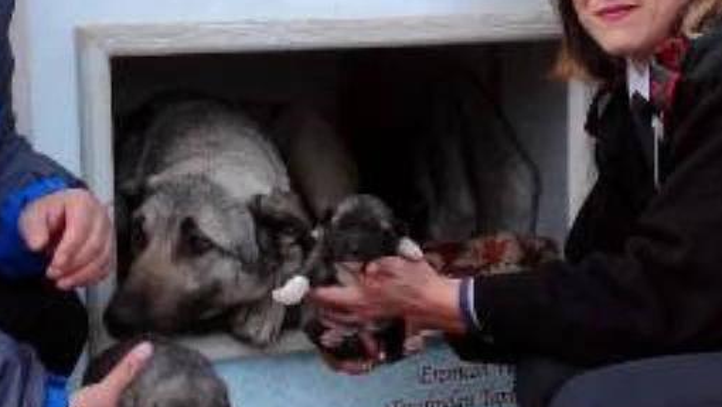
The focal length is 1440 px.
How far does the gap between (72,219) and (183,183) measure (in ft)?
1.71

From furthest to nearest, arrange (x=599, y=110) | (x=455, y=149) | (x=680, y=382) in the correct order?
1. (x=455, y=149)
2. (x=599, y=110)
3. (x=680, y=382)

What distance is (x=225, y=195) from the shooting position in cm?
269

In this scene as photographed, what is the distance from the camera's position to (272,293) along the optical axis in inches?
101

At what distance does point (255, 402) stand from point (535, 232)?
30.4 inches

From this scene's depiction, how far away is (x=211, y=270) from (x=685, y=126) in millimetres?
877

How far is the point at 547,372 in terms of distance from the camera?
2.41 m

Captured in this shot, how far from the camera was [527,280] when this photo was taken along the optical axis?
90.5 inches

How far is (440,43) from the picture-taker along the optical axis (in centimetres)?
266

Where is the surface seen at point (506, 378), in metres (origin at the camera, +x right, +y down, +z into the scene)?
(0.28, 0.34, 2.87)

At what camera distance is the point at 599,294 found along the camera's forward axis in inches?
87.6

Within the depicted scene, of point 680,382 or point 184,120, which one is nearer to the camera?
point 680,382

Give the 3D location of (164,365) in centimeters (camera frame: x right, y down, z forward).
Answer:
(-30, 25, 222)

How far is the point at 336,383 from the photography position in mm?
2672

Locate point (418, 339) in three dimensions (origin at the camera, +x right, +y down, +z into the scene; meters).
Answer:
(0.10, 0.24, 2.61)

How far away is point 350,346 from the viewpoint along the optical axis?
2581mm

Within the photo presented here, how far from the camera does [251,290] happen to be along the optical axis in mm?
2570

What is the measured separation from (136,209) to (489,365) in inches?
29.2

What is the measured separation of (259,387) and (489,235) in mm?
720

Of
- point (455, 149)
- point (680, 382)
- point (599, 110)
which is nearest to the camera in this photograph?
point (680, 382)

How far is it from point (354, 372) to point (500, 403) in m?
0.39

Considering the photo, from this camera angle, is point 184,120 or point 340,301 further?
point 184,120
